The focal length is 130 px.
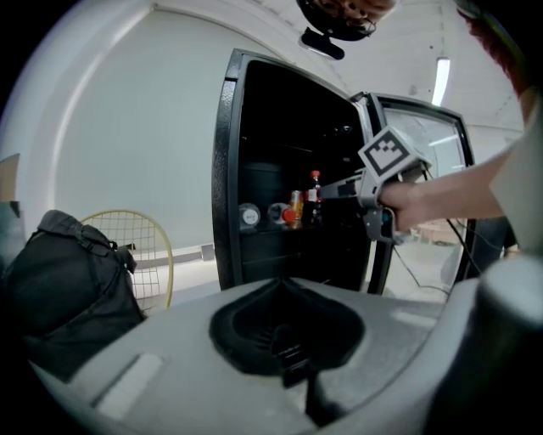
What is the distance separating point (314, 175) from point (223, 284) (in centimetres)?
34.9

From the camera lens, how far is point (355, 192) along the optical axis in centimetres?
17.9

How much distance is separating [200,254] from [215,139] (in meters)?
0.73

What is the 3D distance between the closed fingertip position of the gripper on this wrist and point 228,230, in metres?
0.09

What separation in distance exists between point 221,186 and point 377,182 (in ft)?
0.66

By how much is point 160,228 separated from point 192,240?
1.200 feet

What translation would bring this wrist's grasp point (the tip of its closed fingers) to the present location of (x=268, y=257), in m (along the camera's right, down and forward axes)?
(-0.035, 0.099, 0.346)

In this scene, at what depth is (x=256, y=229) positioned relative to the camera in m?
0.26

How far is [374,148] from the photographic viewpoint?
5.26 inches

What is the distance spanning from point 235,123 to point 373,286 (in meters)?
0.49

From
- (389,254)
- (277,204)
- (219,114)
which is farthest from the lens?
(277,204)

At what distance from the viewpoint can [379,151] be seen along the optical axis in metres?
0.13

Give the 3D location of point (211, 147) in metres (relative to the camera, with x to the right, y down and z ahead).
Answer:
(-0.387, -0.414, 0.668)

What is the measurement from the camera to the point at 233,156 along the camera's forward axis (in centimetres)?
16.1

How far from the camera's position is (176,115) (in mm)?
497

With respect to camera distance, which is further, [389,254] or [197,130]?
[197,130]

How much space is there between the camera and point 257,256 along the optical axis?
17.21 inches

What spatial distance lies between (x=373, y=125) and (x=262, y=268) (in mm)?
564

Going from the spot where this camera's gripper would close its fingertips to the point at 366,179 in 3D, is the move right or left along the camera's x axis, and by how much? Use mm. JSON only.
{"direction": "right", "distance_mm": 121}

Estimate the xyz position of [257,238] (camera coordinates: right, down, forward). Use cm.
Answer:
(-6.4, 7.9, 43.7)

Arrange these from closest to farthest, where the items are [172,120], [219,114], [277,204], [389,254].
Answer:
[219,114], [389,254], [277,204], [172,120]

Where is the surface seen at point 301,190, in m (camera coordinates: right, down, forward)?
(0.111, -0.108, 0.535)

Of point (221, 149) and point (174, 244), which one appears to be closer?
point (221, 149)

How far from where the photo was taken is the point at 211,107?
61.8 cm

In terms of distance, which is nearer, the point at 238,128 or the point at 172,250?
the point at 238,128

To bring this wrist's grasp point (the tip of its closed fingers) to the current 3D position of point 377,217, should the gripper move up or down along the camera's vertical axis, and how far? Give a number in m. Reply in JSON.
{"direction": "up", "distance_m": 0.052}

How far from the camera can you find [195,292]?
46.0cm
